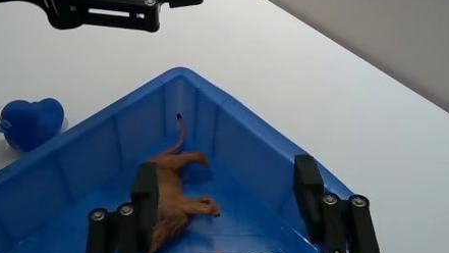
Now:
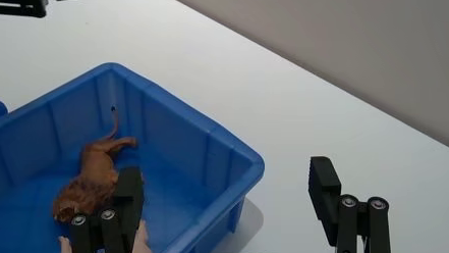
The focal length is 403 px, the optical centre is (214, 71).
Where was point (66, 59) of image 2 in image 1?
[122, 49]
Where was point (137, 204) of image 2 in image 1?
on the gripper
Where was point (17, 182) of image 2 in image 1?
[77, 197]
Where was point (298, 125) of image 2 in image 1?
[381, 144]
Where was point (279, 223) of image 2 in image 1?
out of view
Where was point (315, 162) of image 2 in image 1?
on the gripper
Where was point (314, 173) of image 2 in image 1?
on the gripper
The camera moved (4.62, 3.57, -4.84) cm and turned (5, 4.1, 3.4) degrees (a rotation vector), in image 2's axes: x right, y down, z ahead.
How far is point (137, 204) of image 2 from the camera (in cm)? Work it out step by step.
Same point in image 1: it moves with the camera, so can't triangulate
Depth: about 15.7 cm
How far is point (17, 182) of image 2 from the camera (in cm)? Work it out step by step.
Same point in image 1: (77, 197)
Lens distortion: small
Without the rotation = (77, 197) rotated by (-5, -4.1, -3.4) degrees = (48, 250)
Parallax in y = 250 - 182 = 68 px
Pixels from centre = 250 - 71 = 179 px
Depth = (focal length * move down - pixels from centre * move ahead) / parallax = (403 * 3.57 - 179 * (-4.84)) / 68 = (1438.71 - (-866.36)) / 68 = 2305.07 / 68 = 33.9 cm
